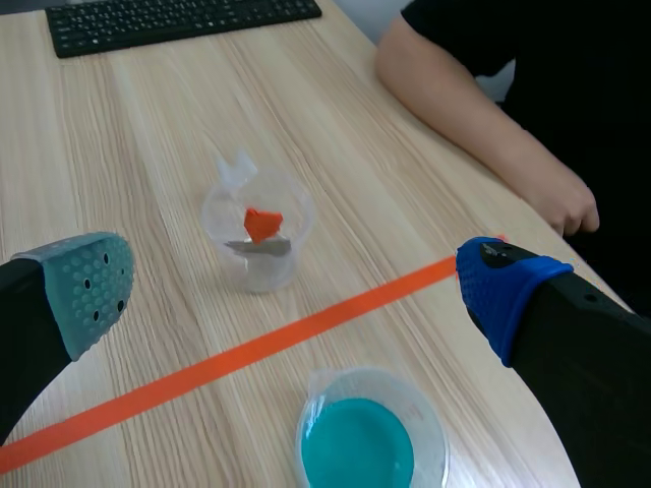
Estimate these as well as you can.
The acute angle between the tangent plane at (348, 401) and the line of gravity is 22°.
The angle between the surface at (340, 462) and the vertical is 85°.
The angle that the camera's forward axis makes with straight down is 34°.
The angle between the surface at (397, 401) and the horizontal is 61°.
